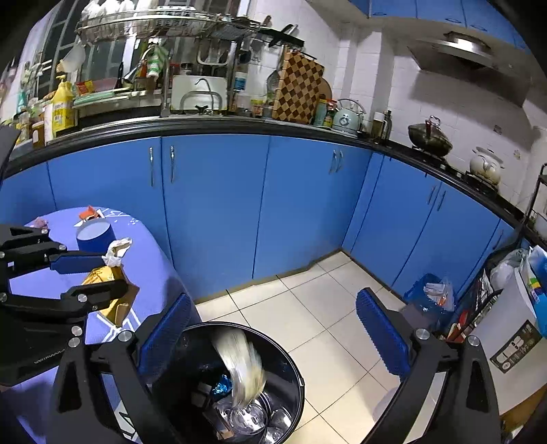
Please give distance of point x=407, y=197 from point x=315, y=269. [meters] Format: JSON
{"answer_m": 0.688}

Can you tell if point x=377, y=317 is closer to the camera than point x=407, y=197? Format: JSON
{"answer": true}

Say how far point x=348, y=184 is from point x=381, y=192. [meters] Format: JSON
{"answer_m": 0.216}

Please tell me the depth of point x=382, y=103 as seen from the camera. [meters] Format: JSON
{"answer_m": 1.255}

